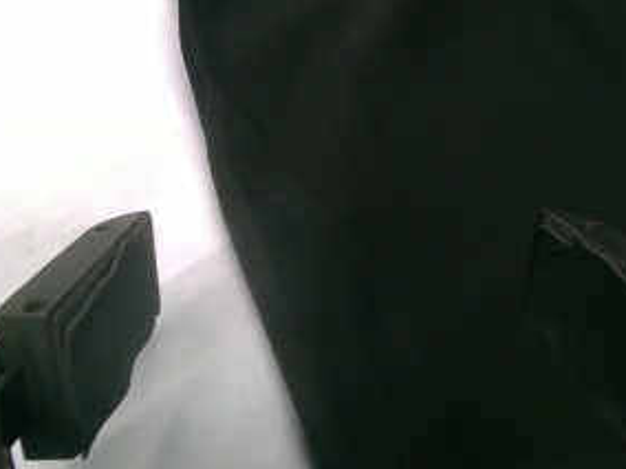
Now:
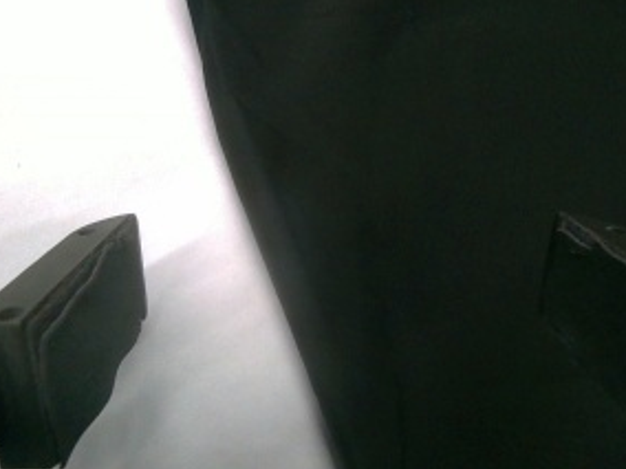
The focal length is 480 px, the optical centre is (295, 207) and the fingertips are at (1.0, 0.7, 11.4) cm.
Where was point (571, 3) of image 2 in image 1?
[569, 61]
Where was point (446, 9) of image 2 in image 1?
[445, 75]
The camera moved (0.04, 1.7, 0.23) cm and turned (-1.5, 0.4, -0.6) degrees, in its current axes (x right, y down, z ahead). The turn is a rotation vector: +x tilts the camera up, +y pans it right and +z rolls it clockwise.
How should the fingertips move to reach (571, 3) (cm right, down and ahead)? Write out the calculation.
In image 1: (569, 61)
Lens distortion: small
With the camera's turn undone = (569, 61) rotated by (1.5, -0.4, 0.6) degrees = (568, 51)
Disparity in y = 51 - 3 = 48 px
Pixels from centre = 51 - 207 = -156 px
Depth = (focal length × move down - pixels from centre × move ahead) / disparity = (480 × 1.7 - (-156) × 0.23) / 48 = (816 - (-35.88)) / 48 = 851.88 / 48 = 17.7 cm
Right of the camera ≈ 10.3 cm
Down from the camera ≈ -7.7 cm
Offset = (right, down, depth) - fingertips = (10.3, -7.7, 17.7) - (1.0, 0.7, 11.4) = (9.3, -8.4, 6.3) cm
Between the fingers? no
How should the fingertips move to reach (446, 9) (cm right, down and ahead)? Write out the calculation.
In image 1: (445, 75)
Lens distortion: small
With the camera's turn undone = (445, 75) rotated by (1.5, -0.4, 0.6) degrees = (444, 63)
Disparity in y = 63 - 9 = 54 px
Pixels from centre = 63 - 207 = -144 px
Depth = (focal length × move down - pixels from centre × move ahead) / disparity = (480 × 1.7 - (-144) × 0.23) / 54 = (816 - (-33.12)) / 54 = 849.12 / 54 = 15.7 cm
Right of the camera = (x - centre x) × depth / focal length = (446 - 295) × 15.7 / 480 = 4.9 cm
Down from the camera = (y - centre y) × depth / focal length = (9 - 207) × 15.7 / 480 = -6.5 cm
Offset = (right, down, depth) - fingertips = (4.9, -6.5, 15.7) - (1.0, 0.7, 11.4) = (3.9, -7.2, 4.3) cm
Between the fingers? no
